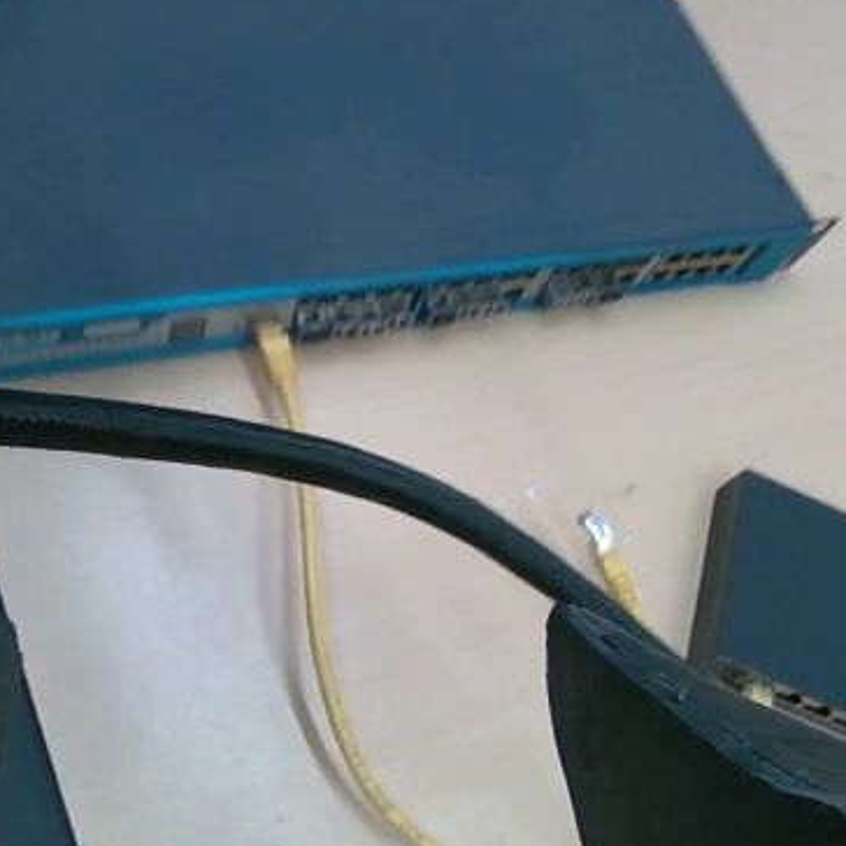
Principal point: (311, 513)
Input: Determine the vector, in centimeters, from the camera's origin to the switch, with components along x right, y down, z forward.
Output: (1.0, -19.4, 44.2)
